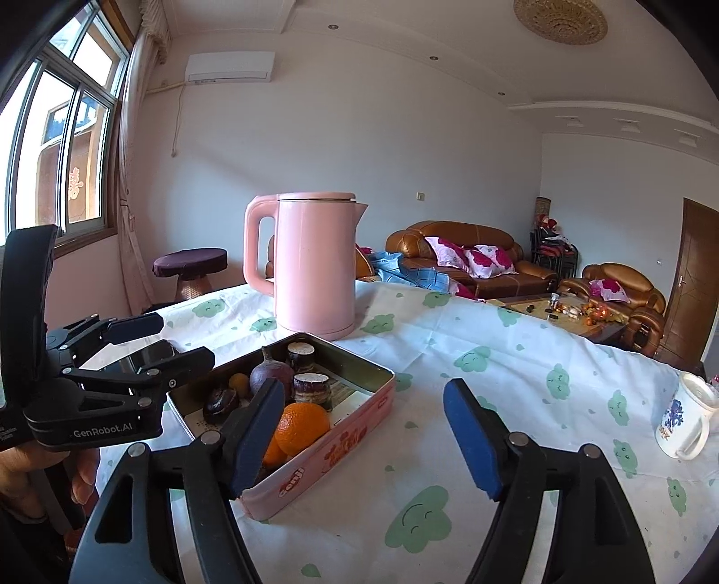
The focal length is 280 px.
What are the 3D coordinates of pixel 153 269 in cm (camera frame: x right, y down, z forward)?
(-149.3, -28.4, 154.3)

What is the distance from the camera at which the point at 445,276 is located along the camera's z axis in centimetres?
163.3

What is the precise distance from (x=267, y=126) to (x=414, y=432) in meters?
2.59

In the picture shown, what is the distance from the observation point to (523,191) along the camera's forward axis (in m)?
3.47

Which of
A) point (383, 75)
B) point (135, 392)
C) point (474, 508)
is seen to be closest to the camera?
point (135, 392)

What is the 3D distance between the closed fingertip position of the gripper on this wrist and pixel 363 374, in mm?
189

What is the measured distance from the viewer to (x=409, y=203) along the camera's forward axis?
2.80m

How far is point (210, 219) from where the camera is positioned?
6.714 ft

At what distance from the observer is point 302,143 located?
214.3cm

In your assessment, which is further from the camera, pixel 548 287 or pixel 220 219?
pixel 548 287

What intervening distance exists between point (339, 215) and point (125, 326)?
0.31 m

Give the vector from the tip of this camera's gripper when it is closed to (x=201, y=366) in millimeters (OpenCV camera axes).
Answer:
(-100, -2, 17)

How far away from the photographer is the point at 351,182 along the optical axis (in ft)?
8.11

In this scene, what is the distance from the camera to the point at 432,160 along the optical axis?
272.0cm

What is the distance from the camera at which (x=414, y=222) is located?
2.90 m

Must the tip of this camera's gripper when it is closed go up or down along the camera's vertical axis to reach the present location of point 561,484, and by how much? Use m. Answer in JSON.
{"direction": "down", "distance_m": 0.022}

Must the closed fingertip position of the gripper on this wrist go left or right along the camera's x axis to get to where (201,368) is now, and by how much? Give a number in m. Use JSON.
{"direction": "left", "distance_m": 0.100}

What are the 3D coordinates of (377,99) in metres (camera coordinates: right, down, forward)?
(0.150, -2.140, 2.221)

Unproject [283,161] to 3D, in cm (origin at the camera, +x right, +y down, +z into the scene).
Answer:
(-70.9, -131.9, 213.5)

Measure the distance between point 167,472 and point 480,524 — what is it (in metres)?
0.22

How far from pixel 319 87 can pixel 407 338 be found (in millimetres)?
2668

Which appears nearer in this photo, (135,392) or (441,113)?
(135,392)

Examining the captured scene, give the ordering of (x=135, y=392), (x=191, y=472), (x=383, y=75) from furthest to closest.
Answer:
(x=383, y=75) > (x=135, y=392) > (x=191, y=472)

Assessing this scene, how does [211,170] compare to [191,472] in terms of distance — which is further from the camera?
[211,170]

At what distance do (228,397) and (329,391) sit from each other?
0.11 m

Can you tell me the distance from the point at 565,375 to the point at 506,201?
388.6cm

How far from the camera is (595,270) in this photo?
106.43 inches
